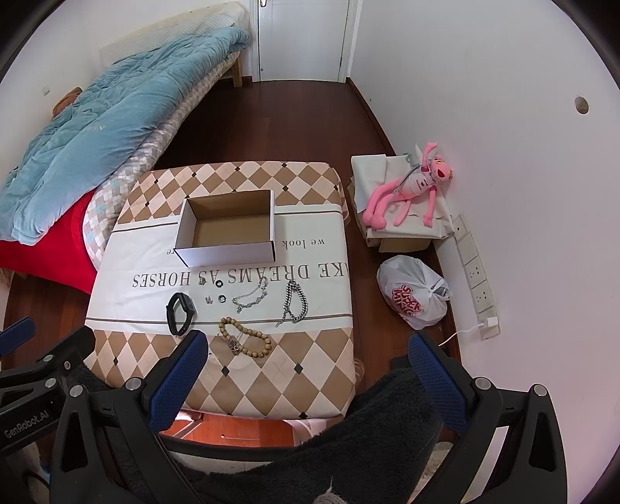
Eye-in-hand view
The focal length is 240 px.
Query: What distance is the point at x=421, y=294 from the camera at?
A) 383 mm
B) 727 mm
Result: B
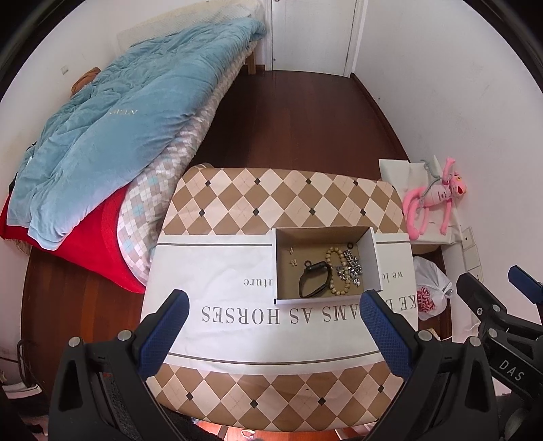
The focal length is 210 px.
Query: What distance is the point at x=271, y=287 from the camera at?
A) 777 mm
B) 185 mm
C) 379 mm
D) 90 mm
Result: C
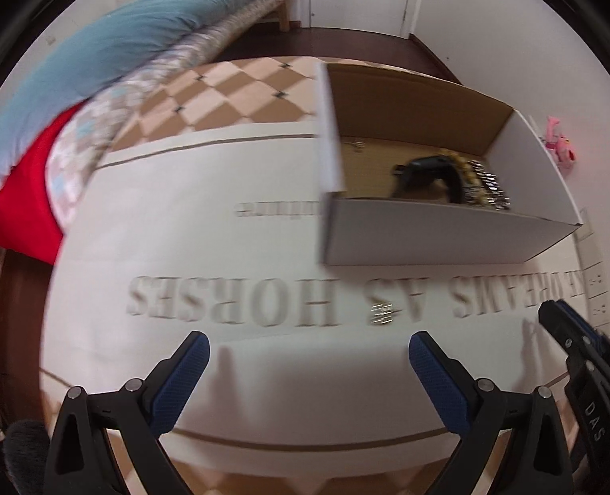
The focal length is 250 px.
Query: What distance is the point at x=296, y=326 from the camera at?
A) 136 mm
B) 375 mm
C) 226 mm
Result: A
